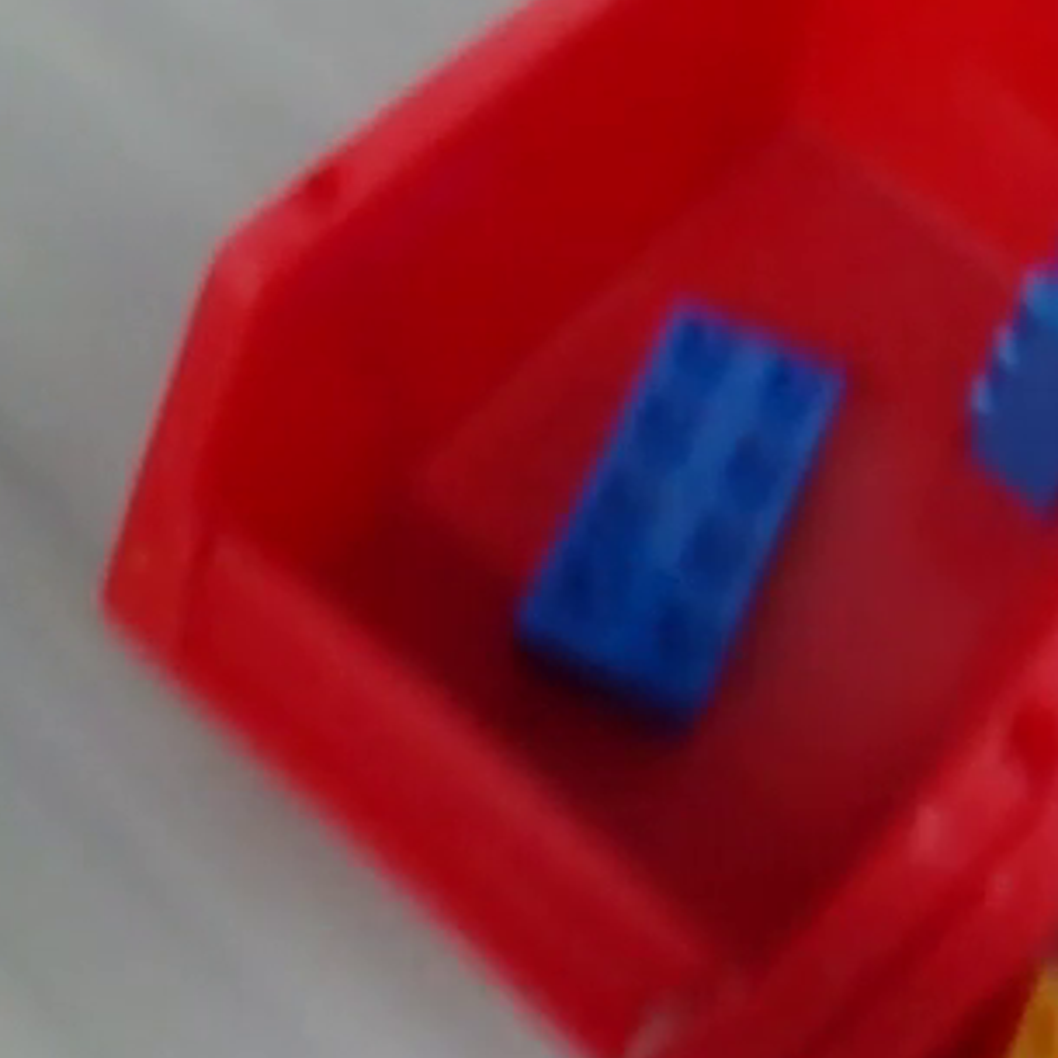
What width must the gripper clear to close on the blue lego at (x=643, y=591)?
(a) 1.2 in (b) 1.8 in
(a) 1.2 in

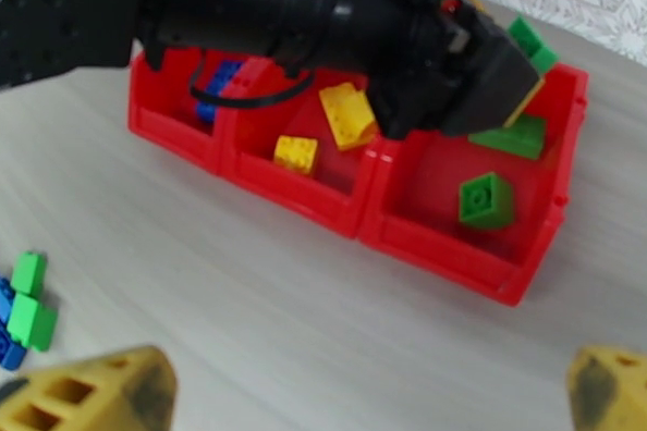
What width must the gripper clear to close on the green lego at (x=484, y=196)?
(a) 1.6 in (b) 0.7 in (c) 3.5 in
(a) 1.6 in

